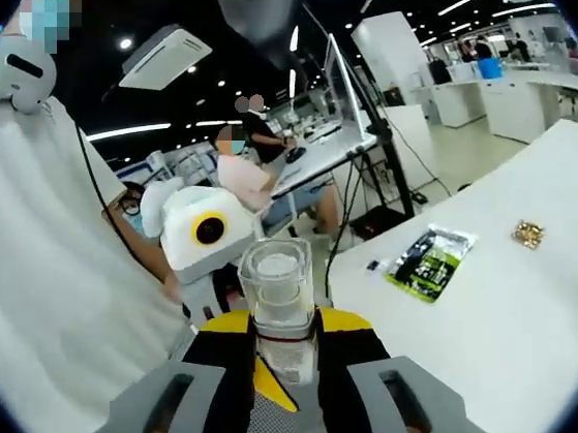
Which has the lower depth value, the spot at pixel <428, 205> or the spot at pixel <386, 319>? Reply in plain English.
=> It's the spot at pixel <386, 319>.
700 centimeters — is the spot at pixel <125, 119> closer than that to the camera?
=> Yes
I need the depth offset of the spot at pixel <453, 178> relative to the spot at pixel <148, 337>, please. Measure in cm. Reply in plain English.
=> Around 145 centimeters, I think.
For this image, is the spot at pixel <155, 126> less than 500 centimeters away from the camera?
=> Yes
